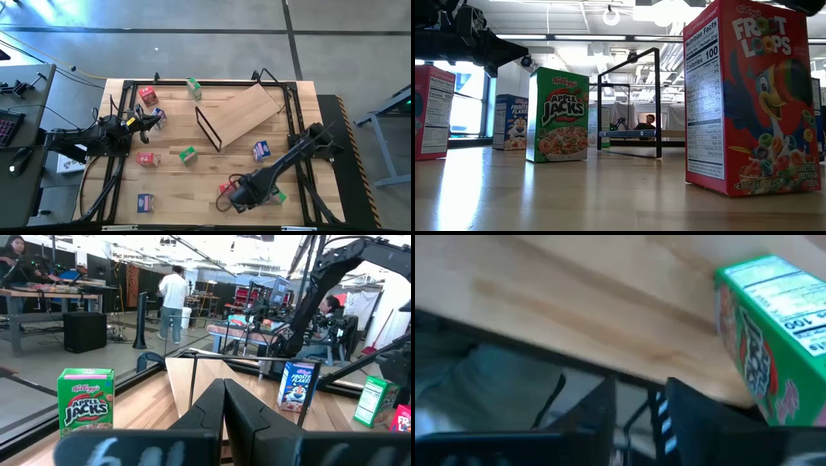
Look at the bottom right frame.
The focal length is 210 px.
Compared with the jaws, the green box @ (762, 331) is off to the right.
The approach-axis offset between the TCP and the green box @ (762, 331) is 1.6 cm.
